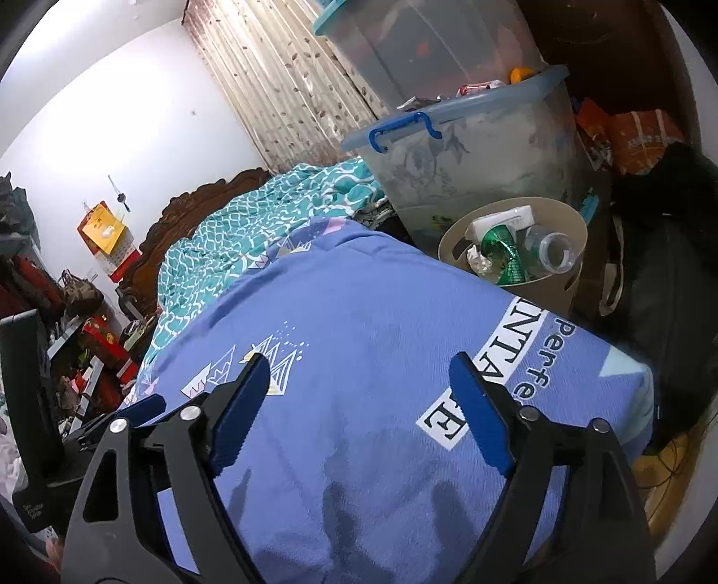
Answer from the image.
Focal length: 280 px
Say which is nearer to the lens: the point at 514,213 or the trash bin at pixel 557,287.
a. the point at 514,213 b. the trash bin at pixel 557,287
b
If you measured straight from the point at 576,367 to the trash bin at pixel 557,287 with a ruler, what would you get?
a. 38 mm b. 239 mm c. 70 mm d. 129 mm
d
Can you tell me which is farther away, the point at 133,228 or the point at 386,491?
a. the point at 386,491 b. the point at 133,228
b
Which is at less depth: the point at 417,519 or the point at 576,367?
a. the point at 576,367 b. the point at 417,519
b
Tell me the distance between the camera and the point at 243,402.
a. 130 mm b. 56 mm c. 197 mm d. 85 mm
d
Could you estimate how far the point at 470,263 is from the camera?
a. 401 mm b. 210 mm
a
